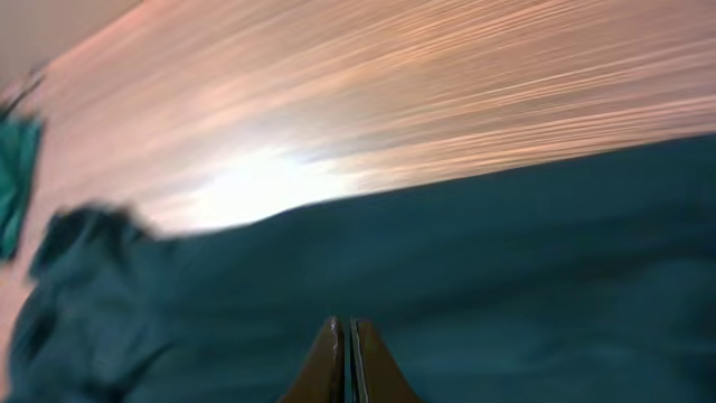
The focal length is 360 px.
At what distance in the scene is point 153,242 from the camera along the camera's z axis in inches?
12.52

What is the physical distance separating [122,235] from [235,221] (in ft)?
0.431

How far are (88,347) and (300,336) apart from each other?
0.736ft

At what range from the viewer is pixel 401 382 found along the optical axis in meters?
0.061

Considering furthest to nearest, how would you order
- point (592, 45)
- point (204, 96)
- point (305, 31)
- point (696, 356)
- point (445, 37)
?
point (204, 96)
point (305, 31)
point (445, 37)
point (592, 45)
point (696, 356)

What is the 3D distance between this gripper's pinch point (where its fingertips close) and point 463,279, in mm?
121

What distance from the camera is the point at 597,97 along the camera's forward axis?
0.183m

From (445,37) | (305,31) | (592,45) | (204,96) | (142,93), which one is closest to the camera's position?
(592,45)

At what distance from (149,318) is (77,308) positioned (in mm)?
98

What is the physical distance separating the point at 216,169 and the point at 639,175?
28.6 centimetres

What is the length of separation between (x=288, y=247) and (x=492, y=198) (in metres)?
0.137

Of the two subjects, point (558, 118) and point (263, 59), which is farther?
point (263, 59)

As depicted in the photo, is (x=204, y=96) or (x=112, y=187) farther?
(x=112, y=187)

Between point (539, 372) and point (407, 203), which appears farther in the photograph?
point (407, 203)

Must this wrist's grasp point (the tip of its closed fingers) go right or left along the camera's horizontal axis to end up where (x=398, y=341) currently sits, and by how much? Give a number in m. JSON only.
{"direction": "right", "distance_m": 0.026}

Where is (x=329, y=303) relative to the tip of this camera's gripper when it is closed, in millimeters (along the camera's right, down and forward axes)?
(-15, 30, 134)

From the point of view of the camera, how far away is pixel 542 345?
0.179 meters

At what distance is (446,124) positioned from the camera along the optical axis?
0.218 meters

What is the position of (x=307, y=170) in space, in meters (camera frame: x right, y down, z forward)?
(-0.034, -0.022, 0.262)

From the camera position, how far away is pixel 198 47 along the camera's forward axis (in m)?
0.338

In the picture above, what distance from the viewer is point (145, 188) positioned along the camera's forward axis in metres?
0.348

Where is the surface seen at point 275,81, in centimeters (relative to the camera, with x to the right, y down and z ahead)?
(-6.2, -9.5, 28.7)

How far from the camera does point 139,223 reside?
13.62 inches

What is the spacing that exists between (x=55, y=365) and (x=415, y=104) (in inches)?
15.74

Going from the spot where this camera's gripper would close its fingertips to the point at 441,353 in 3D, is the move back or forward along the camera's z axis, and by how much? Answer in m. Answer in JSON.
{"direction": "forward", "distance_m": 0.103}

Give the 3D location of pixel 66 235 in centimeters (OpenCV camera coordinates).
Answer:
(-27.6, 3.3, 34.4)

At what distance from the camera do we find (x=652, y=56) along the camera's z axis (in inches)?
6.88
